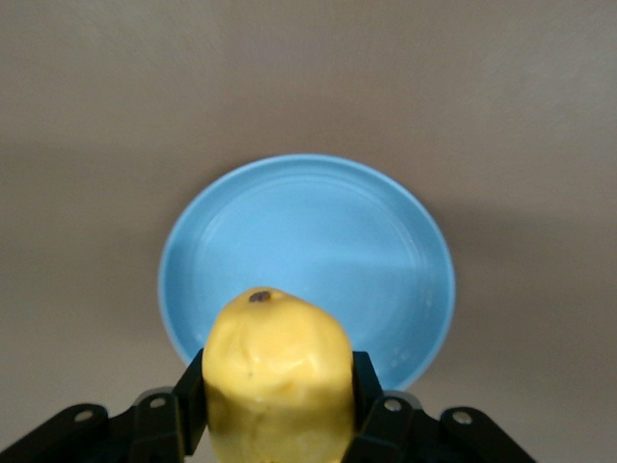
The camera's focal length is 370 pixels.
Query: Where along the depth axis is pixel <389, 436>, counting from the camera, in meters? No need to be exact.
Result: Approx. 0.10 m.
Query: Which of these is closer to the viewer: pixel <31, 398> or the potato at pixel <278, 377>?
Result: The potato at pixel <278, 377>.
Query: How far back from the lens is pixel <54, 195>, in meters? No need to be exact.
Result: Approx. 0.26 m.
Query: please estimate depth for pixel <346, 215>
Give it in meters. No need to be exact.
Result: Approx. 0.25 m.
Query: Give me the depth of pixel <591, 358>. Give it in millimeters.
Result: Approx. 283 mm.
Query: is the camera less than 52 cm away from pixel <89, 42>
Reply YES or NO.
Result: YES.
